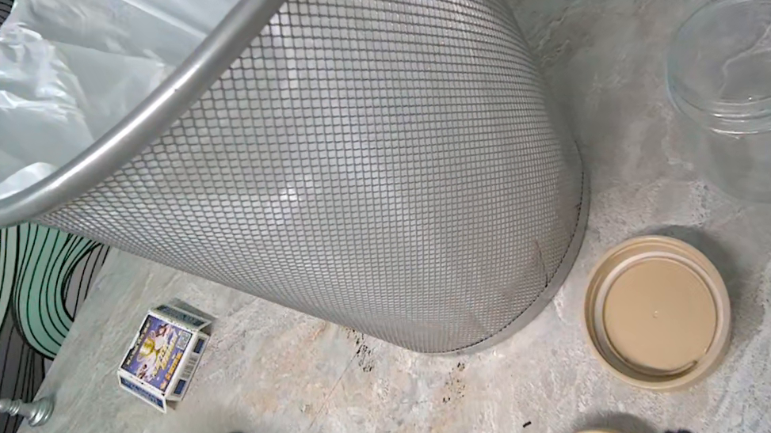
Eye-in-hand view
the lid at column 659, row 303 est. width:
3.2 inches
the wastebasket distance from viewpoint:
8.2 inches
